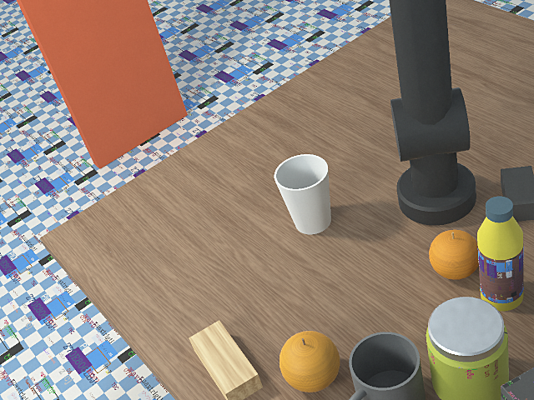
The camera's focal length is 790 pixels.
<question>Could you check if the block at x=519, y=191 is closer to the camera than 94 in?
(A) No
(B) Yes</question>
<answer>(B) Yes</answer>
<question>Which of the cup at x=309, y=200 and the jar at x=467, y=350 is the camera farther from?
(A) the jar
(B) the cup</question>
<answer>(B) the cup</answer>
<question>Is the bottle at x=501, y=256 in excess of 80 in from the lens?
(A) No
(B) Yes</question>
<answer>(A) No</answer>
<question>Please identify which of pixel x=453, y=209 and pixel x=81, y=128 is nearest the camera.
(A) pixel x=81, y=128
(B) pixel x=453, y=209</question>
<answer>(B) pixel x=453, y=209</answer>
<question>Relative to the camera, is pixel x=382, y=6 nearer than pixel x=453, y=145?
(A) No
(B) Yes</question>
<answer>(A) No</answer>
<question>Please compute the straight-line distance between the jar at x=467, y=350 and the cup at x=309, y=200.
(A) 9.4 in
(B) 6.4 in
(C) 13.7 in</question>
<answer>(C) 13.7 in</answer>
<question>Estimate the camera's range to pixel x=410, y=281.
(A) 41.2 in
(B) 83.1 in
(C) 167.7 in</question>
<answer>(A) 41.2 in</answer>
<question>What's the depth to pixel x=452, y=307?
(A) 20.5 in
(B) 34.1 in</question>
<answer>(B) 34.1 in</answer>
